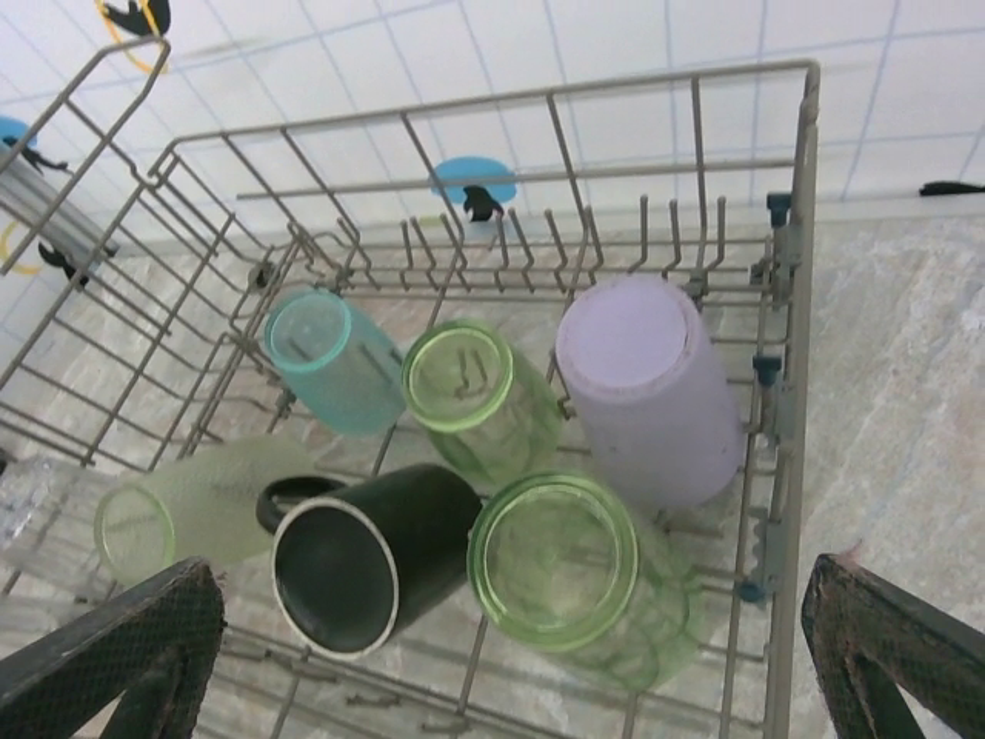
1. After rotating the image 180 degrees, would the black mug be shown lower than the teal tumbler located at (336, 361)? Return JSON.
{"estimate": "no"}
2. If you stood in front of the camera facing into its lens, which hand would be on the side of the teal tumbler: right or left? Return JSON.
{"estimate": "right"}
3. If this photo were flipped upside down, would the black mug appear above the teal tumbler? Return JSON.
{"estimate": "yes"}
